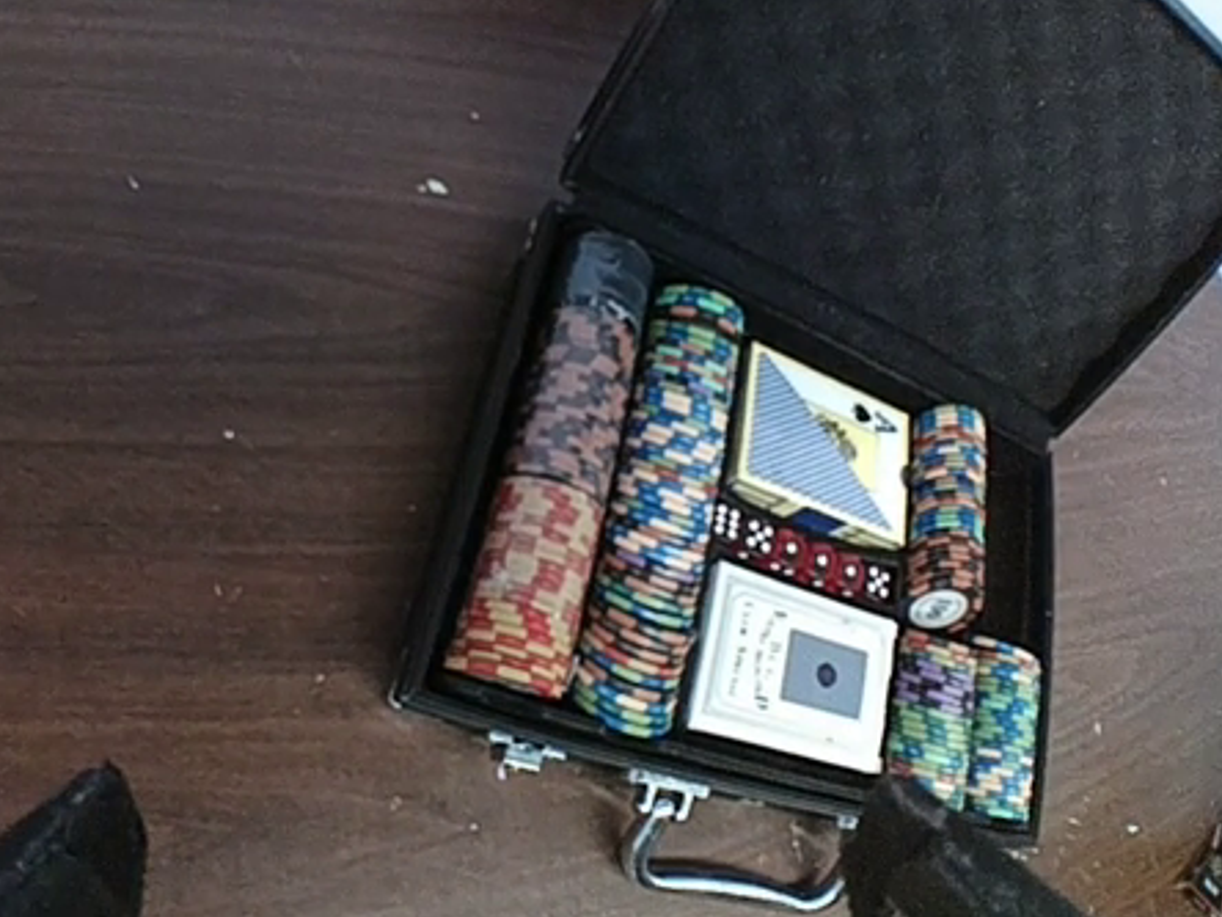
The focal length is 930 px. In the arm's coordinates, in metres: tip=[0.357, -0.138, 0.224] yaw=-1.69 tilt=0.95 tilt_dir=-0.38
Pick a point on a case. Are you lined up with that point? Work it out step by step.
Case: at (906, 114)
Spot straight below the gripper: (274, 808)
Error right in the image ≈ 0.205 m
Error up in the image ≈ 0.247 m
Image right, in the arm's axes = (cos(yaw), sin(yaw)) = (cos(-1.69), sin(-1.69)) = (-0.119, -0.993)
Image up, in the arm's axes = (-sin(yaw), cos(yaw)) = (0.993, -0.119)
Move = error right · image right + error up · image up = 0.205 · (-0.119, -0.993) + 0.247 · (0.993, -0.119) = (0.221, -0.233) m
Goal = tip + move = (0.357, -0.138) + (0.221, -0.233) = (0.578, -0.371) m
Distance to move = √(0.221² + (-0.233)²) = 0.321 m
Lined up (within 0.02 m)? 0.321 ≥ 0.02, so no
